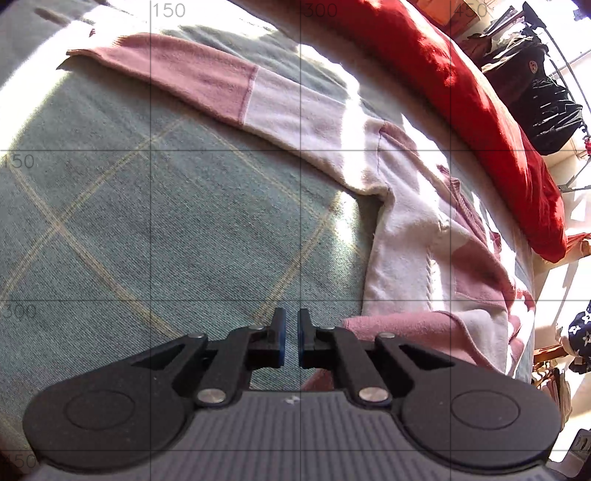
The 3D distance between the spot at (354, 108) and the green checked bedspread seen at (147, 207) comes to 31.3 centimeters.
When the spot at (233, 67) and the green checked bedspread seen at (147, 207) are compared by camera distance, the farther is the spot at (233, 67).
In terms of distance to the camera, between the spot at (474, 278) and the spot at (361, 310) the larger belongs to the spot at (474, 278).
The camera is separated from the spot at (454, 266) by 32.2 centimeters.
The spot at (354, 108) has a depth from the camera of 35.4 centimeters.
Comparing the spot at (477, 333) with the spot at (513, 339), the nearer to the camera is the spot at (477, 333).
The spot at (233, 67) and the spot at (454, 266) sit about 37.3 centimeters from each other.
